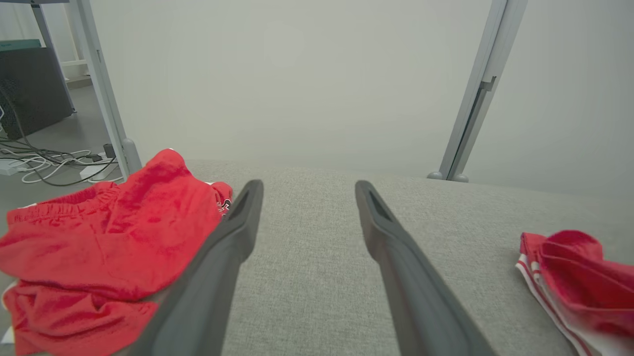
If you stretched a string from the spot at column 452, row 111 straight to the garment at pixel column 569, row 267, how long would it be?
513 millimeters
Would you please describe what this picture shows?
Two dark gripper fingers reach over a grey textured surface with crumpled red fabric on the left and a folded red and white cloth on the right, in front of pale panels, with some cables in the background at the left.
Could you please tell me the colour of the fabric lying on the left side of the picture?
The fabric on the left is red.
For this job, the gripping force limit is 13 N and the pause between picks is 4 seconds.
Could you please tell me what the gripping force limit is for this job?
The gripping force limit is 13 N.
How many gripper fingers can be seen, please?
Two gripper fingers.
Which one's nearer, the garment at pixel column 569, row 267 or the spot at column 237, row 252?
the spot at column 237, row 252
